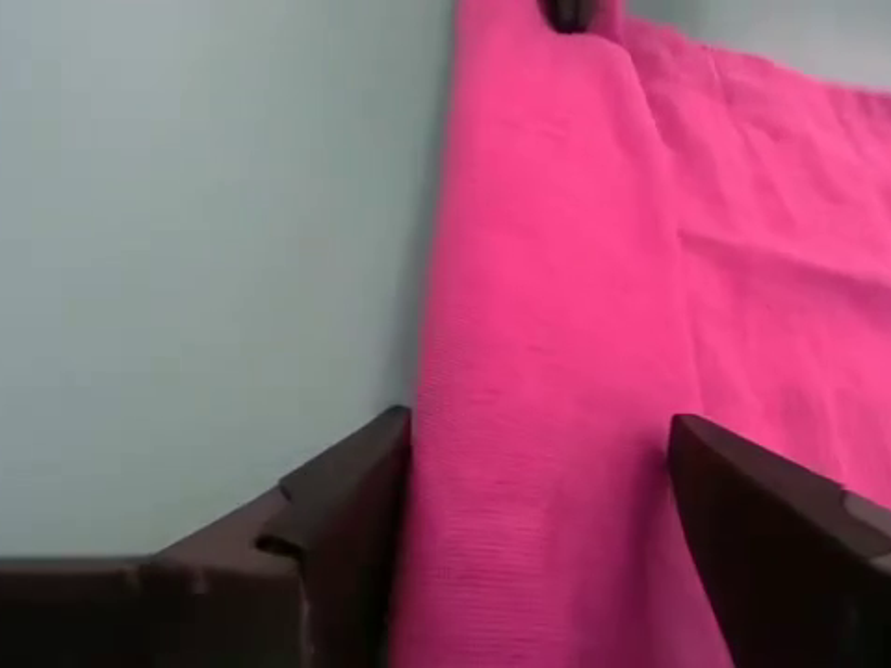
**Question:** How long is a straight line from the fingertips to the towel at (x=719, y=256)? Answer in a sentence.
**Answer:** The Euclidean distance from the gripper fingertips to the towel at (x=719, y=256) is 3.3 in.

